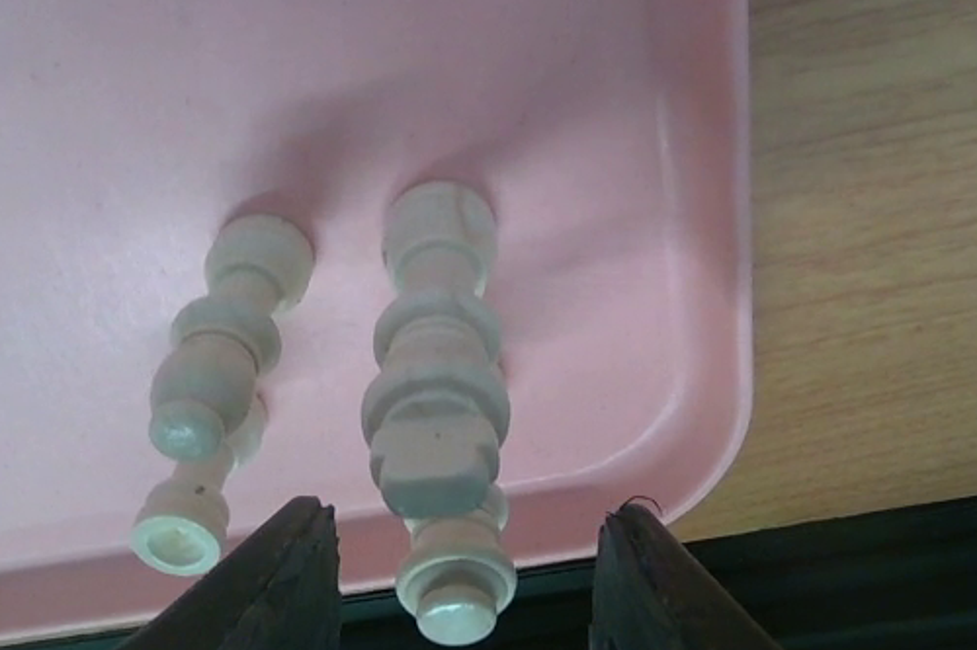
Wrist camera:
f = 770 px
Is the pink tray seen at 129,22 on the gripper's right or left side? left
Robot, how far forward along the approach axis is the pink tray seen at 129,22 from your fingertips? No need to be exact. 4 cm
